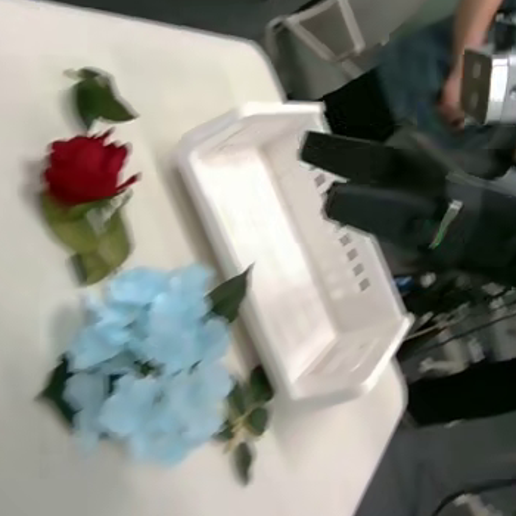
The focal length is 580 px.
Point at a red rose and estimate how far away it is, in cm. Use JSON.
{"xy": [81, 170], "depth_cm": 51.1}
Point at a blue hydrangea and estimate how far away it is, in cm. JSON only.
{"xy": [152, 363], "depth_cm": 47.0}
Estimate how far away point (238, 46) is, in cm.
99.5
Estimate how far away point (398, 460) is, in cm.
276.4
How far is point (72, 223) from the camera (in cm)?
53.2
